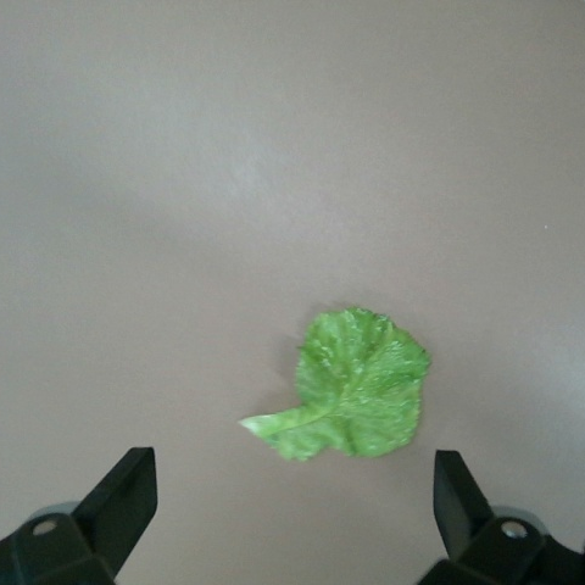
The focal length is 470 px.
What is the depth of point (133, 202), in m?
0.425
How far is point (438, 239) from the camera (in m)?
0.401
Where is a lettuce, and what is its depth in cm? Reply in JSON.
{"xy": [362, 368], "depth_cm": 40.3}
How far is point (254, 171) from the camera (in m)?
0.413
